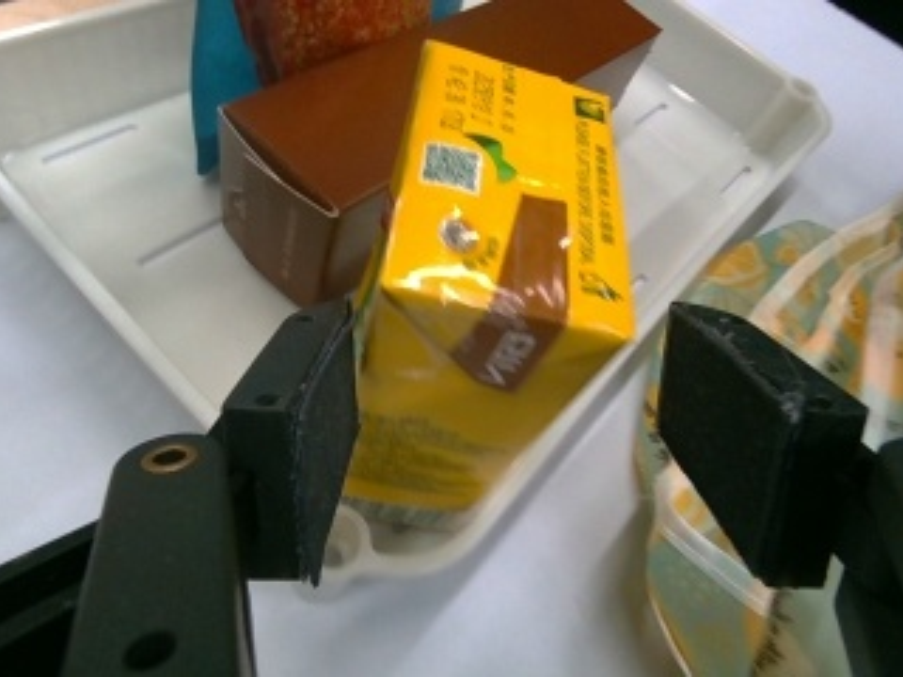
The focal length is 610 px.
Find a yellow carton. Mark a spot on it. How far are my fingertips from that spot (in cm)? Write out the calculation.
Where the fingertips would meet: at (502, 349), depth ≈ 11.2 cm
Yellow carton: at (495, 308), depth ≈ 9.0 cm
Forward = object depth − fingertip depth = 9.0 − 11.2 = -2.2 cm
Right of the fingertips ≈ -0.3 cm
Down from the fingertips ≈ -0.6 cm
Straight-line distance = √(forward² + right² + down²) = √((-2.2)² + (-0.3)² + (-0.6)²) = 2.3 cm
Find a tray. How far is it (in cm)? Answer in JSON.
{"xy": [46, 111], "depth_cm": 20.9}
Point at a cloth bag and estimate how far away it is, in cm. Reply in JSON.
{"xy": [898, 297], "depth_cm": 17.8}
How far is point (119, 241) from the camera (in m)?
0.202
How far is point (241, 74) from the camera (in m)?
0.203
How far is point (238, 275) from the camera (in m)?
0.207
